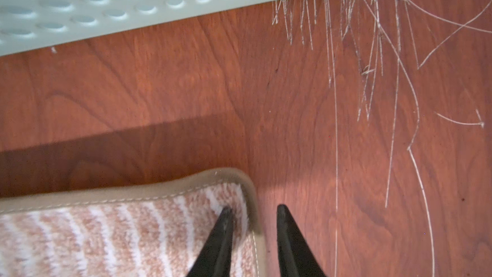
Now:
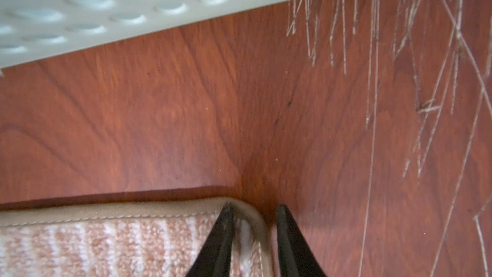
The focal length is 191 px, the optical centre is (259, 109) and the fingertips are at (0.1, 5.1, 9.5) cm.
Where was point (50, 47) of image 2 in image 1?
[92, 29]
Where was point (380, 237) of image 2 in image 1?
[348, 168]
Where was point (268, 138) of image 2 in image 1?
[263, 95]
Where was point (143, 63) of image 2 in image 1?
[171, 42]
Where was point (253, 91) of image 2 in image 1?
[251, 62]
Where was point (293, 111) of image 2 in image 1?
[279, 75]
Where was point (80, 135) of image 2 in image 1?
[117, 98]
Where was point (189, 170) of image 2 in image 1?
[204, 123]
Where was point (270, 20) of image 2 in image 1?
[261, 14]
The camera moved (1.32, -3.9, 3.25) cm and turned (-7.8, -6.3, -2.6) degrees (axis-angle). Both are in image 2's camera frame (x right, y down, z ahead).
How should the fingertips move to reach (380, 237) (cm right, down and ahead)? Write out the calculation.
In image 1: (348, 168)
Lens distortion: small
With the camera's turn undone = (348, 168) rotated by (7.8, 6.3, 2.6) degrees = (369, 148)
Parallax in y = 148 - 237 = -89 px
Pixels from centre = 148 - 109 = 39 px
Depth = (focal length * move down - pixels from centre * move ahead) / parallax = (191 * (-3.9) - 39 * 3.25) / (-89) = (-744.9 - 126.75) / (-89) = -871.65 / (-89) = 9.8 cm
Right of the camera: about 6.3 cm
Down from the camera: about 6.2 cm
From the fingertips = (right, down, depth) - fingertips = (6.3, 6.2, 9.8) - (0.1, 5.1, 9.5) = (6.2, 1.1, 0.3) cm
Between the fingers? no
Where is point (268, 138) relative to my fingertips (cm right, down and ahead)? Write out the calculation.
In image 1: (263, 95)
Lens distortion: small
With the camera's turn undone = (263, 95) rotated by (7.8, 6.3, 2.6) degrees = (286, 69)
Parallax in y = 69 - 138 = -69 px
Pixels from centre = 69 - 109 = -40 px
Depth = (focal length * move down - pixels from centre * move ahead) / parallax = (191 * (-3.9) - (-40) * 3.25) / (-69) = (-744.9 - (-130)) / (-69) = -614.9 / (-69) = 8.9 cm
Right of the camera: about 0.4 cm
Down from the camera: about 1.2 cm
From the fingertips = (right, down, depth) - fingertips = (0.4, 1.2, 8.9) - (0.1, 5.1, 9.5) = (0.3, -3.9, -0.6) cm
Between the fingers? no
